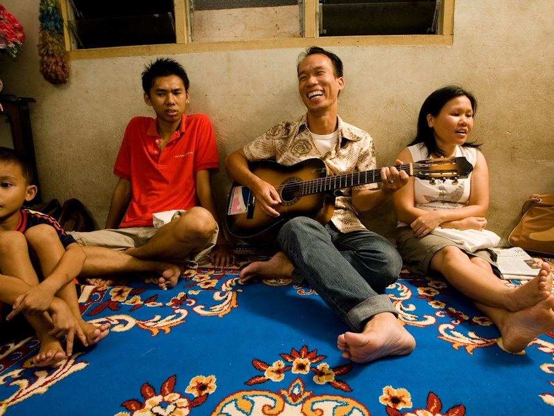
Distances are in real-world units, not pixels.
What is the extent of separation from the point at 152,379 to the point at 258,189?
99cm

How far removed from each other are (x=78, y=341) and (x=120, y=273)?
0.58 meters

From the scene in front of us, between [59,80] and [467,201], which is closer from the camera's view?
[467,201]

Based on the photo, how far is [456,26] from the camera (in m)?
2.03

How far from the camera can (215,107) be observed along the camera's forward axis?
2.26 metres

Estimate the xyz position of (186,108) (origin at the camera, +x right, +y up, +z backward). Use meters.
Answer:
(-0.61, 0.66, -2.28)

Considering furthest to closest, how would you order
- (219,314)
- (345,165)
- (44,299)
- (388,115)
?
(388,115) → (345,165) → (219,314) → (44,299)

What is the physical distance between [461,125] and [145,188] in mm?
1808

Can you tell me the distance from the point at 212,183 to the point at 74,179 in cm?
101

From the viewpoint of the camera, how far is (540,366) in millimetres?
1066

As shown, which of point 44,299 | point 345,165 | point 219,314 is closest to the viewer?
point 44,299

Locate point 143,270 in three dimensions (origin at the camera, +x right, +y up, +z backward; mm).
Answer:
(-686, -320, -1759)

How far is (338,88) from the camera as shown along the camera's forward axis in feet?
6.24

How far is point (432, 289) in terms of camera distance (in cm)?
162

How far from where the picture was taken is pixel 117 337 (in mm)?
1248

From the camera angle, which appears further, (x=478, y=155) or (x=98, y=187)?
(x=98, y=187)

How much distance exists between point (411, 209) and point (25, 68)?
8.73 feet

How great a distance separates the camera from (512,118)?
6.90 feet

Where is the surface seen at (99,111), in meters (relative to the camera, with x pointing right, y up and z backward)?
(-1.21, 0.66, -2.33)

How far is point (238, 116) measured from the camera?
7.41 ft

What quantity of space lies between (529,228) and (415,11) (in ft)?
4.91

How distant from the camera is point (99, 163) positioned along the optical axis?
7.89 ft
